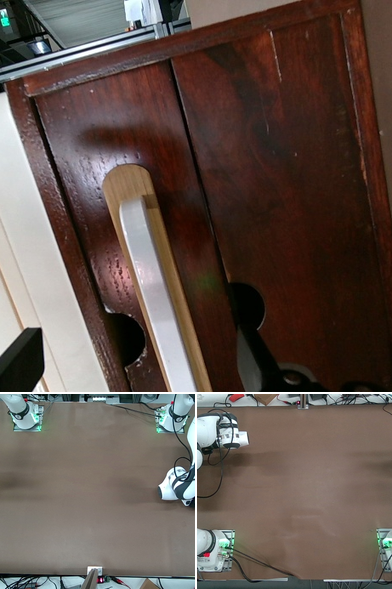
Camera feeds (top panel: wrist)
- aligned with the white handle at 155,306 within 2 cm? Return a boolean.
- True
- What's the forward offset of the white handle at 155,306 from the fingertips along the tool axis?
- 1.4 cm
